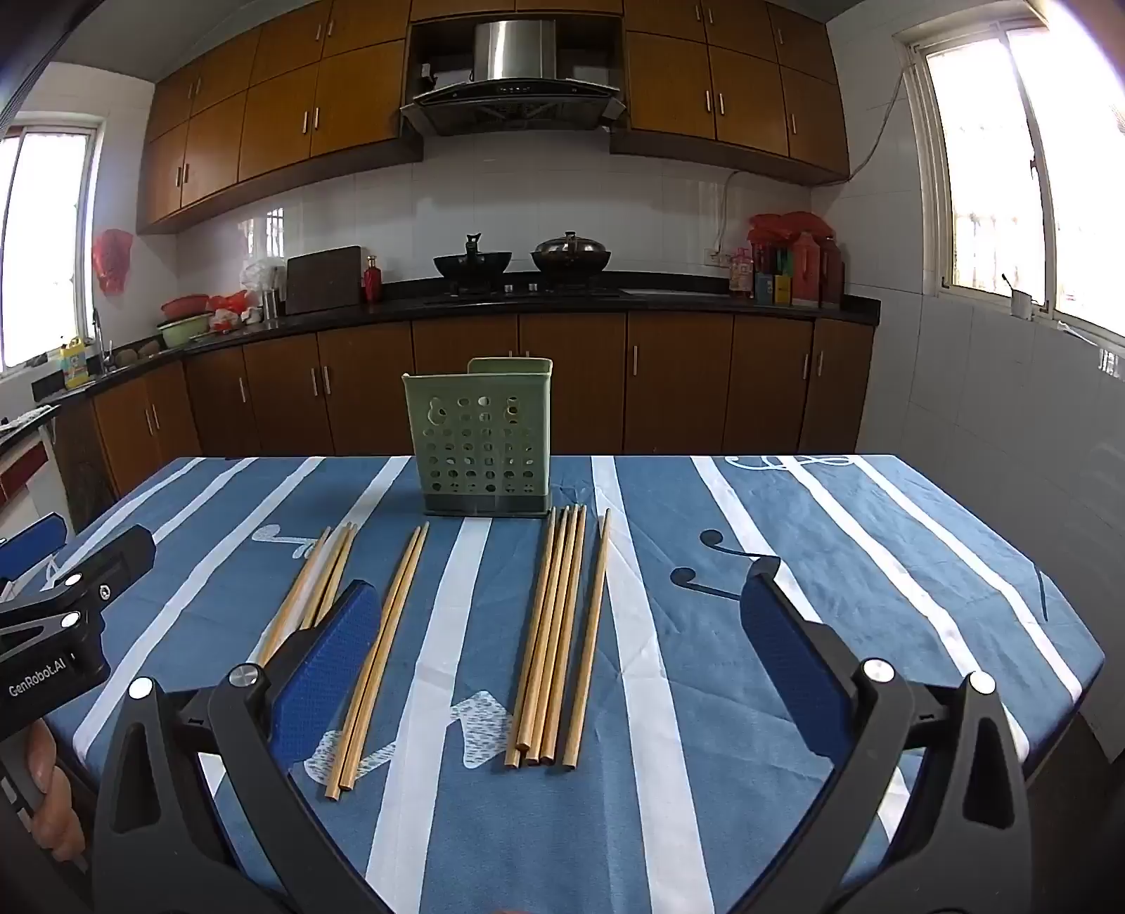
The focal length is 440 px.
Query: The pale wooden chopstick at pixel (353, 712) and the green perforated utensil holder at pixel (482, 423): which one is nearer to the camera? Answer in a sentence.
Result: Of the two, the pale wooden chopstick at pixel (353, 712) and the green perforated utensil holder at pixel (482, 423), the one nearest the camera is the pale wooden chopstick.
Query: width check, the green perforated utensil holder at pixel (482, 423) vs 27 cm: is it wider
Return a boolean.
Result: False
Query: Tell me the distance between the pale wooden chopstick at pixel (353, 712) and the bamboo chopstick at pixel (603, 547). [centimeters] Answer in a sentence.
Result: Between the pale wooden chopstick at pixel (353, 712) and the bamboo chopstick at pixel (603, 547), the distance is 24 cm.
